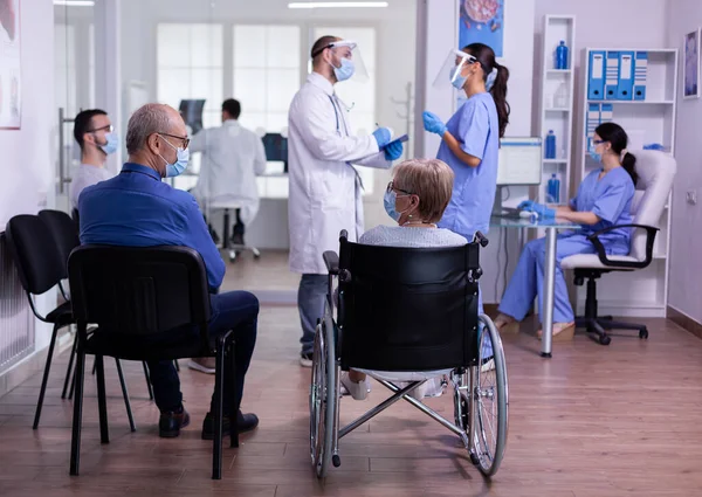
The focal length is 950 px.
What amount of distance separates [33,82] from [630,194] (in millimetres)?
3286

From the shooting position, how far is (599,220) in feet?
17.9

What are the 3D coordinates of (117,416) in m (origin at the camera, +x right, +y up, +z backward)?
(-0.92, -0.66, -3.74)

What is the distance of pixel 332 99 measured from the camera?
4.55 m

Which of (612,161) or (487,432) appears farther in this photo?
(612,161)

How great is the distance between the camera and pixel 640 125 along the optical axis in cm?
630

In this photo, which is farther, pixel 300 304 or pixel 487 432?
pixel 300 304

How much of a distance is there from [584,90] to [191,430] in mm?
3740

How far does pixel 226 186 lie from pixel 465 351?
12.3 feet

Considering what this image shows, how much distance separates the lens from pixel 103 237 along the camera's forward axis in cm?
296

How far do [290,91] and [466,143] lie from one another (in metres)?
2.40

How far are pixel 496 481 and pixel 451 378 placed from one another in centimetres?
36

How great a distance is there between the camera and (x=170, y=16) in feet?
20.5

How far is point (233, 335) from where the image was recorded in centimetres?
321

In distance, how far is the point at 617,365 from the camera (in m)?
4.81

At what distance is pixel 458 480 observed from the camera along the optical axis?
122 inches

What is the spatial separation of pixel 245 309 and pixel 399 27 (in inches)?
133

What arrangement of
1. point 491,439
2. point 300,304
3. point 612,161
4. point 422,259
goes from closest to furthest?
1. point 422,259
2. point 491,439
3. point 300,304
4. point 612,161

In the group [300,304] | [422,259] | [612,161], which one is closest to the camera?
[422,259]

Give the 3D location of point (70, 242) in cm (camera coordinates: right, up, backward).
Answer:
(-119, 2, -406)

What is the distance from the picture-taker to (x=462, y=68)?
175 inches

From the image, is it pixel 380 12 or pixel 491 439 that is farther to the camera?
pixel 380 12

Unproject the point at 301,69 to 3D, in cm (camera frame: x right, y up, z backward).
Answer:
(-33, 120, -639)
